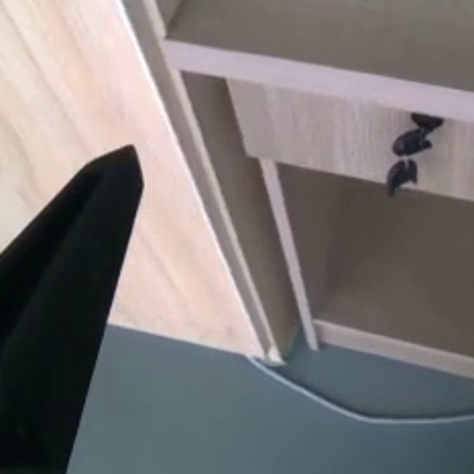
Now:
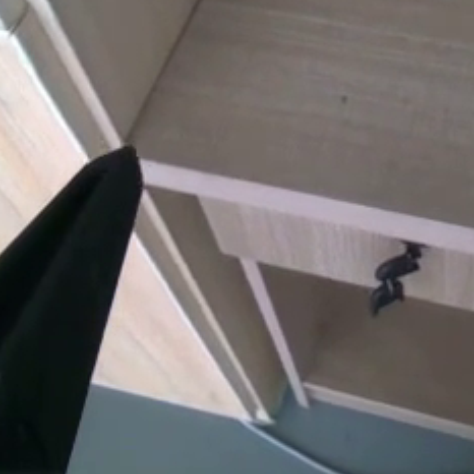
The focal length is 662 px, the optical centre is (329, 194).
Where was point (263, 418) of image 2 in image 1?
[275, 358]
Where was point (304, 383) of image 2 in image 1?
[314, 320]
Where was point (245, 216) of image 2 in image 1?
[269, 102]
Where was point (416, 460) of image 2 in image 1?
[421, 397]
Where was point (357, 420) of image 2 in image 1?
[364, 360]
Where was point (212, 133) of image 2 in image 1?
[245, 21]
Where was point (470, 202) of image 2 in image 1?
out of view
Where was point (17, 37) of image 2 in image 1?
out of view
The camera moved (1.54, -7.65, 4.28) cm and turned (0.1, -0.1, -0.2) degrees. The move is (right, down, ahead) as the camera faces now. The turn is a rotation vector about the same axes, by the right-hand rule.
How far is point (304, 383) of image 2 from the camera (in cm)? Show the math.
Same point in image 1: (314, 320)
Lens distortion: small
With the camera's turn undone = (314, 320) rotated by (-0.1, 0.1, 0.2) degrees = (315, 321)
Parallax in y = 321 - 383 = -62 px
Pixels from centre = 321 - 194 = 127 px
Depth = (focal length * move down - pixels from centre * move ahead) / parallax = (662 * (-7.65) - 127 * 4.28) / (-62) = (-5064.3 - 543.56) / (-62) = -5607.86 / (-62) = 90.4 cm
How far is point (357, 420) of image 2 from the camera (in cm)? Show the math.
Same point in image 1: (364, 360)
Lens distortion: small
With the camera's turn undone = (364, 360) rotated by (-0.1, 0.1, 0.2) degrees = (365, 361)
Parallax in y = 361 - 420 = -59 px
Pixels from centre = 361 - 194 = 167 px
Depth = (focal length * move down - pixels from centre * move ahead) / parallax = (662 * (-7.65) - 167 * 4.28) / (-59) = (-5064.3 - 714.76) / (-59) = -5779.06 / (-59) = 98.0 cm
